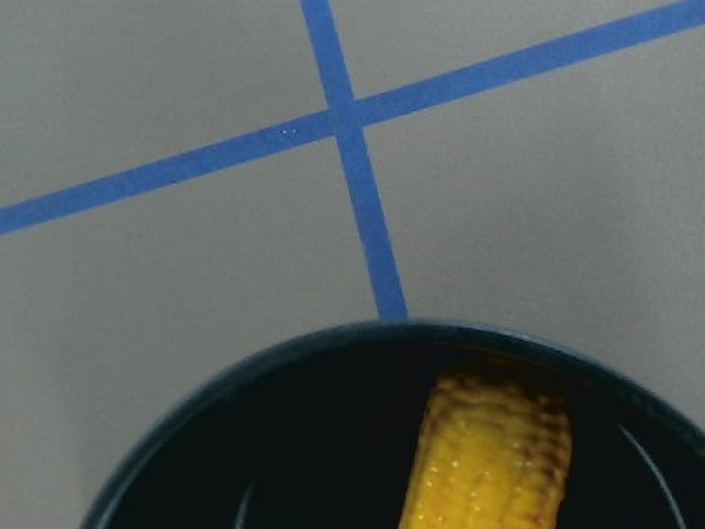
the spot at column 638, row 239 or the spot at column 60, row 163 in front: spot at column 638, row 239
depth reading for the spot at column 334, row 122 (cm): 25
Euclidean the spot at column 17, row 190–the spot at column 238, row 90 (cm): 10
depth to the spot at column 238, row 90 (cm): 26
distance from the spot at column 314, row 23 to the spot at column 638, row 239 (cm): 14
distance camera to the spot at column 133, row 340 (cm): 26
the spot at column 17, row 190 depth estimate (cm): 28
